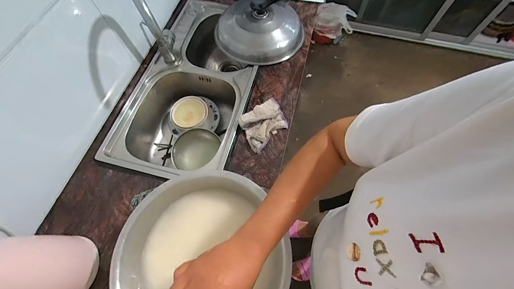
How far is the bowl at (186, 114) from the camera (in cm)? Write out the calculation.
Edges: (170, 112), (208, 112)
Real span ≈ 14.7 cm
Apparent span = 208 − 170 = 38 px
Focal length ≈ 230 px
Distance from the camera = focal length × real span / apparent span = 230 × 14.7 / 38 = 89.0 cm
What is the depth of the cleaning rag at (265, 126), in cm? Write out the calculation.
Edges: (245, 138), (282, 113)
Real span ≈ 13.7 cm
Apparent span = √((282 − 245)² + (138 − 113)²) = 45 px
Distance from the camera = focal length × real span / apparent span = 230 × 13.7 / 45 = 70.0 cm
